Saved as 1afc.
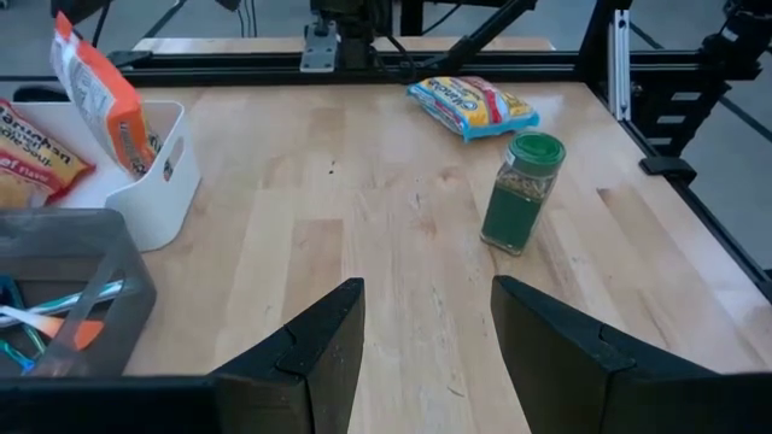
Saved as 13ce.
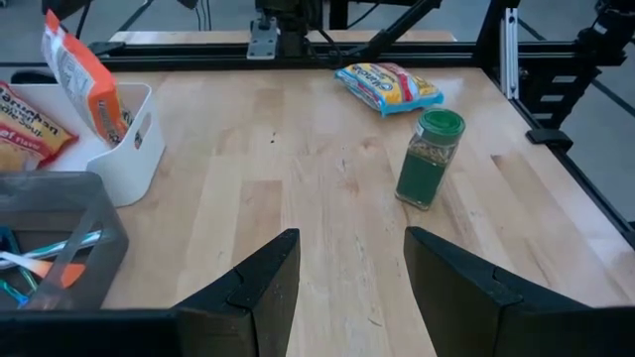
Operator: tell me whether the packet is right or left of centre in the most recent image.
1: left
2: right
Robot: 1: left
